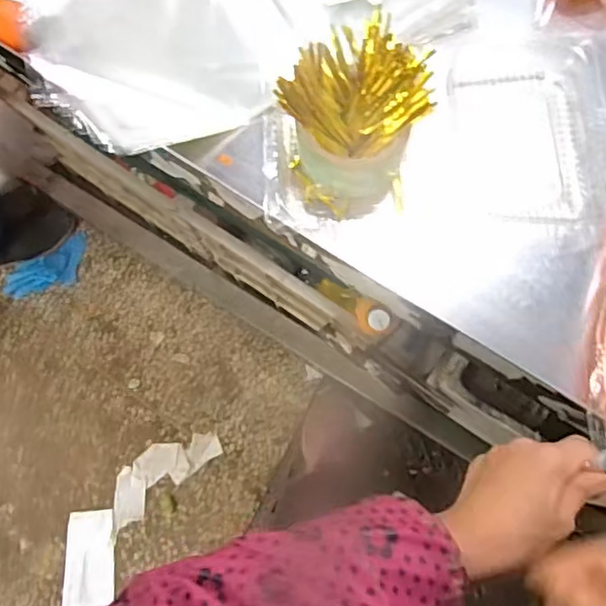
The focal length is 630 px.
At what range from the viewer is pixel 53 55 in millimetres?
569

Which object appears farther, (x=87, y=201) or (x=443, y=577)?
(x=87, y=201)

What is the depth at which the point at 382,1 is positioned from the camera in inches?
22.88

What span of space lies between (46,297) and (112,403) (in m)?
0.283

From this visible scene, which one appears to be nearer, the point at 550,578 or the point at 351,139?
the point at 550,578

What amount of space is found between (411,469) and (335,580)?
3.080 ft

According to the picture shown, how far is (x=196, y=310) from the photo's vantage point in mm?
1412

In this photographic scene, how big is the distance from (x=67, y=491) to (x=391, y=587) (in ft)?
3.587

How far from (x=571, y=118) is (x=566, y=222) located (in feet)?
0.320

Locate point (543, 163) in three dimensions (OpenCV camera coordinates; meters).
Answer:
(0.221, -0.129, 0.574)

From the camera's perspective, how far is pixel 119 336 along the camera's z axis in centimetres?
141.4

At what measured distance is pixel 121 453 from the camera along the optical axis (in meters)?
1.347

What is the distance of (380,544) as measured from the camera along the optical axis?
1.323 feet

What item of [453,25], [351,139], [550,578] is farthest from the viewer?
[453,25]

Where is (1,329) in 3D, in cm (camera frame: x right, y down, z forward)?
(-66.3, 5.5, 140.4)

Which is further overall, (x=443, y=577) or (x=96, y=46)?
(x=96, y=46)

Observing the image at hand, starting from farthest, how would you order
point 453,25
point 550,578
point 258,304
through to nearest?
point 258,304 → point 453,25 → point 550,578

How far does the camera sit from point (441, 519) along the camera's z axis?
42.5cm

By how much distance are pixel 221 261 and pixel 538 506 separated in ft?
3.069

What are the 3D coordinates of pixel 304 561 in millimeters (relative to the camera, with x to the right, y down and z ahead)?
(1, 157, 401)

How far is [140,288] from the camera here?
142.8cm

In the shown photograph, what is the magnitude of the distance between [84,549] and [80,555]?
0.011 m

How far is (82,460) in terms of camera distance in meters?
1.342
